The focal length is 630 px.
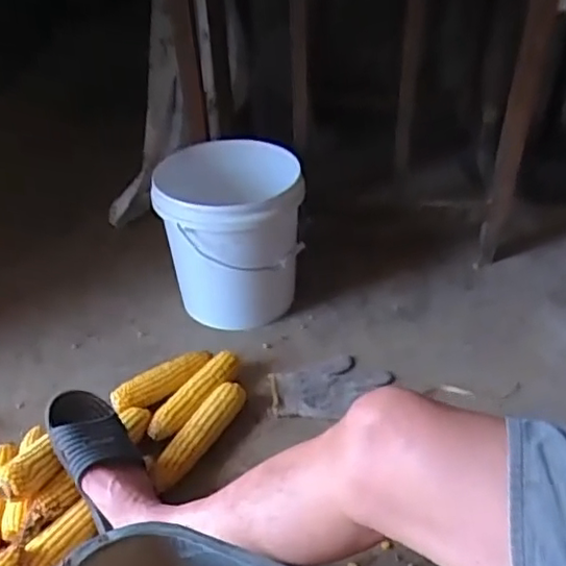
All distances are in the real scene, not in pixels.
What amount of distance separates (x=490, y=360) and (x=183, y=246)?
0.59 m

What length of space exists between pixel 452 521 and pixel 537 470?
7.5cm

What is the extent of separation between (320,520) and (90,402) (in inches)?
18.98

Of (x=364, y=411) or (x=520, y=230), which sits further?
(x=520, y=230)

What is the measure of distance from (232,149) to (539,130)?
751 mm

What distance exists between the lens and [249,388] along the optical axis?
1.11 metres

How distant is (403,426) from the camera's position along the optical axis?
48.6 cm

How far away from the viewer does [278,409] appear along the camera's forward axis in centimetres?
105.3

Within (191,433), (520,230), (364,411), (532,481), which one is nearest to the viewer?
(532,481)

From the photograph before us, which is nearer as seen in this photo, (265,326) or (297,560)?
(297,560)

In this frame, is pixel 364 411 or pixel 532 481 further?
pixel 364 411

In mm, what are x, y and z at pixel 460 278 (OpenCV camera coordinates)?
(375, 1, 1364)

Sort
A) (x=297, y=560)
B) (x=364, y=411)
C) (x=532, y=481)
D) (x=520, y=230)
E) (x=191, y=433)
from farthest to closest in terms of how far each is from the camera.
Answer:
(x=520, y=230)
(x=191, y=433)
(x=297, y=560)
(x=364, y=411)
(x=532, y=481)

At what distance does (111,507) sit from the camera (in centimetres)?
78.8

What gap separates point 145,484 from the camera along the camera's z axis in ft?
2.77

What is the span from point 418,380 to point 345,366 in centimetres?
13.5

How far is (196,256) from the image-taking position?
116.7cm

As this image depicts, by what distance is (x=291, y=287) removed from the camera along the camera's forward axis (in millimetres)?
1249

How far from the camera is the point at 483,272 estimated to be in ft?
4.52

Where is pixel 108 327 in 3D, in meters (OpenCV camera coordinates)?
(-0.356, 0.098, 1.276)

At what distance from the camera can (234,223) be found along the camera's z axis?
112.0 cm

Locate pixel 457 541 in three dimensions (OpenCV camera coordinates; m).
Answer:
(0.134, 0.199, 0.459)

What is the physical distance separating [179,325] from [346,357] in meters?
0.35
